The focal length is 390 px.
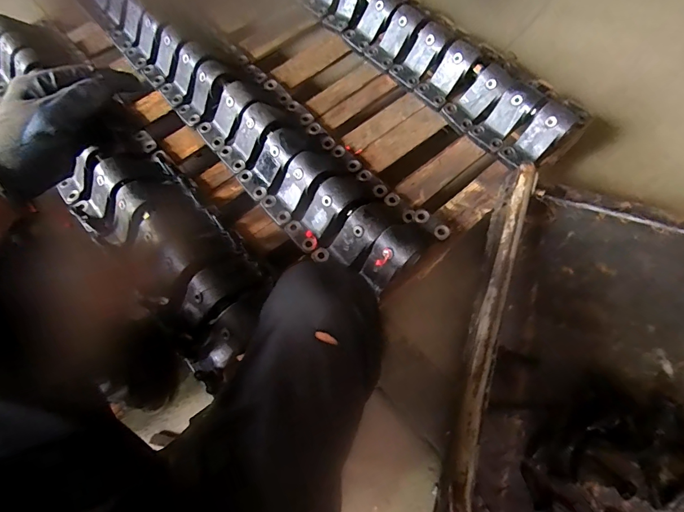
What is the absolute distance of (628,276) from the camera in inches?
27.86

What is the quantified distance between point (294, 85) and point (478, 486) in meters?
0.93

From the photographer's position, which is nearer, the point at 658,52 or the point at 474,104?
the point at 474,104

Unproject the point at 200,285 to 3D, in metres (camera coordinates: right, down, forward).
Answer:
(-0.245, 0.051, 0.661)

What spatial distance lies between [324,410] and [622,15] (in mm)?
1496

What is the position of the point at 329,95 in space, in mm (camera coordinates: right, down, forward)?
(-32, -391, 930)

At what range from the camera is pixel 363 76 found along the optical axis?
0.96m

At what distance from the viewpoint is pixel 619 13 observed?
1.20 metres

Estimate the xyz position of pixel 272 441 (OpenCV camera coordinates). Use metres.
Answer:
(-0.069, 0.184, 0.384)

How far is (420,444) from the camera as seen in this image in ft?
2.46

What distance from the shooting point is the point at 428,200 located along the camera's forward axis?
83.3 centimetres

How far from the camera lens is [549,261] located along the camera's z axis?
71.8cm

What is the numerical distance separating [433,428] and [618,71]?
1.14 m

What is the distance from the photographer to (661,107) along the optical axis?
107.8 cm

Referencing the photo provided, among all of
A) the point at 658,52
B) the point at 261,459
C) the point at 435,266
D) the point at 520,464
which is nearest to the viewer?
the point at 261,459

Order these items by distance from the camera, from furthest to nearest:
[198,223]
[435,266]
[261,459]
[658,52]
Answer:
[658,52]
[435,266]
[198,223]
[261,459]

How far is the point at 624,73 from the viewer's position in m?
1.13

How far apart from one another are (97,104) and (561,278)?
73.9 cm

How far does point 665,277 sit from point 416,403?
50.9 centimetres

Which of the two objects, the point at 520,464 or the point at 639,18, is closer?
the point at 520,464

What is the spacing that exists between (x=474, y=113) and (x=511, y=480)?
0.73 m

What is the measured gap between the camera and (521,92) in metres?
0.82

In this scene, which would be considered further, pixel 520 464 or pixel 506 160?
pixel 506 160
